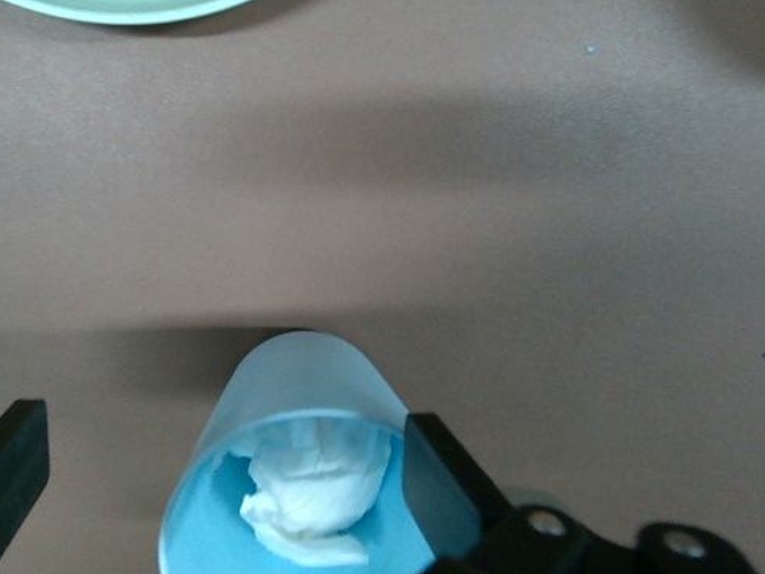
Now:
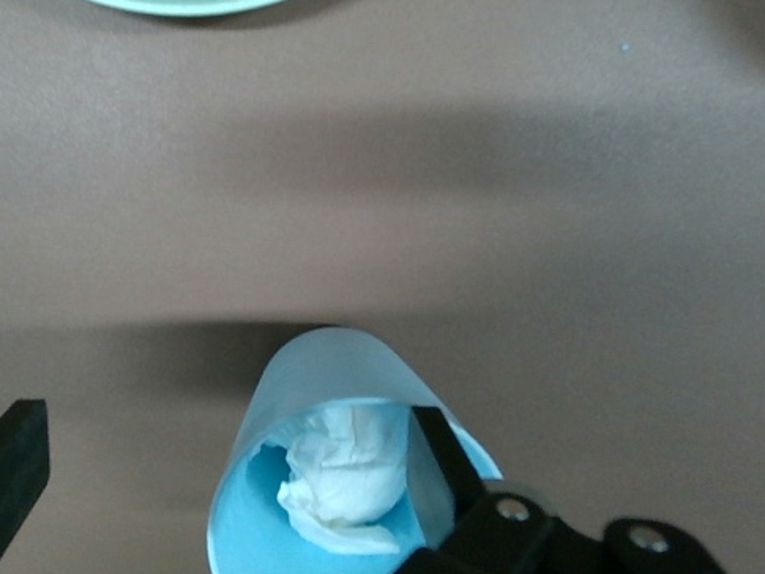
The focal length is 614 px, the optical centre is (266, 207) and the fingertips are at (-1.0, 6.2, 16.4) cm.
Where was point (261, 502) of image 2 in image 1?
[225, 514]
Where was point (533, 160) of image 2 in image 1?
[499, 166]
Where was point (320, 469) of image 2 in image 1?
[284, 479]
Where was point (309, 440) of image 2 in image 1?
[273, 450]
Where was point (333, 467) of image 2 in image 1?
[297, 477]
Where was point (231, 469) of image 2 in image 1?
[187, 480]
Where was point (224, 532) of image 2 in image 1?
[181, 546]
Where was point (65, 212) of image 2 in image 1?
[21, 225]
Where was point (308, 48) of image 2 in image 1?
[265, 54]
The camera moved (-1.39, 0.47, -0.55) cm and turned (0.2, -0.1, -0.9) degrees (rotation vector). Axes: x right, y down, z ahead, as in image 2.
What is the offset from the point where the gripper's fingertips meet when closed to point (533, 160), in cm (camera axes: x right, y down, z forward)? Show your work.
In image 1: (499, 166)
Lens distortion: small
Corrected for the turn = (499, 166) rotated by (-0.2, 0.1, 0.9) degrees = (501, 172)
Disparity in x = 501 - 533 = -32 px
Pixels from centre = 501 - 266 = 235 px
Depth = (focal length * move right - pixels from centre * move ahead) / disparity = (614 * (-1.39) - 235 * (-0.55)) / (-32) = (-853.46 - (-129.25)) / (-32) = -724.21 / (-32) = 22.6 cm
Right of the camera = (x - centre x) * depth / focal length = (533 - 266) * 22.6 / 614 = 9.8 cm
Down from the camera = (y - centre y) * depth / focal length = (160 - 207) * 22.6 / 614 = -1.7 cm
From the fingertips = (right, down, depth) - fingertips = (9.8, -1.7, 22.6) - (-1.0, 6.2, 16.4) = (10.8, -7.9, 6.2) cm
Would closing now pinch that exact spot? no
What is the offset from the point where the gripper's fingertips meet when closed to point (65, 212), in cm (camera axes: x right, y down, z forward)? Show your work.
In image 1: (21, 225)
Lens distortion: small
Corrected for the turn = (21, 225) rotated by (-0.2, 0.1, 0.9) degrees = (22, 223)
Disparity in x = 22 - 65 = -43 px
Pixels from centre = 22 - 266 = -244 px
Depth = (focal length * move right - pixels from centre * move ahead) / disparity = (614 * (-1.39) - (-244) * (-0.55)) / (-43) = (-853.46 - 134.2) / (-43) = -987.66 / (-43) = 23.0 cm
Right of the camera = (x - centre x) * depth / focal length = (65 - 266) * 23.0 / 614 = -7.5 cm
Down from the camera = (y - centre y) * depth / focal length = (212 - 207) * 23.0 / 614 = 0.2 cm
From the fingertips = (right, down, depth) - fingertips = (-7.5, 0.2, 23.0) - (-1.0, 6.2, 16.4) = (-6.5, -6.0, 6.6) cm
Would closing now pinch that exact spot? no
